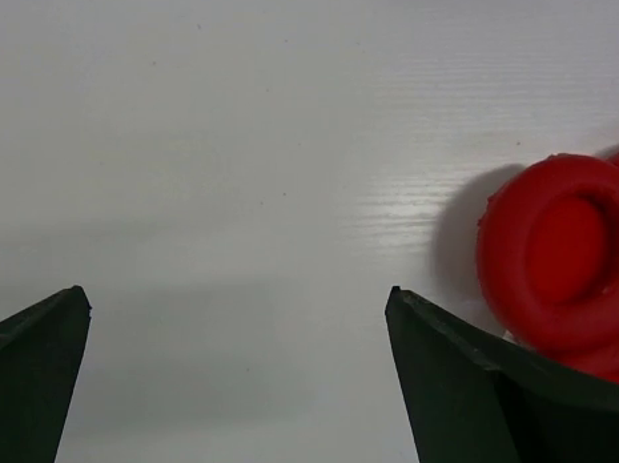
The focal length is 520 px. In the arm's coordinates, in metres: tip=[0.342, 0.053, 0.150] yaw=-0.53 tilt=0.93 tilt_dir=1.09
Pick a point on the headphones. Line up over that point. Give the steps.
Headphones: pixel (571, 249)
Spot straight below the gripper: (266, 285)
Error right in the picture: about 0.147 m
Error up in the picture: about 0.016 m
Picture right, in the arm's axes = (cos(yaw), sin(yaw)) = (cos(-0.53), sin(-0.53)) = (0.863, -0.506)
Picture up, in the arm's axes = (-sin(yaw), cos(yaw)) = (0.506, 0.863)
Move = error right * picture right + error up * picture up = 0.147 * (0.863, -0.506) + 0.016 * (0.506, 0.863) = (0.135, -0.061) m
Target = tip + move = (0.342, 0.053) + (0.135, -0.061) = (0.477, -0.008) m
Distance to move = sqrt(0.135^2 + (-0.061)^2) = 0.148 m
Lined up before moving (within 0.02 m)? 0.148 >= 0.02, so no
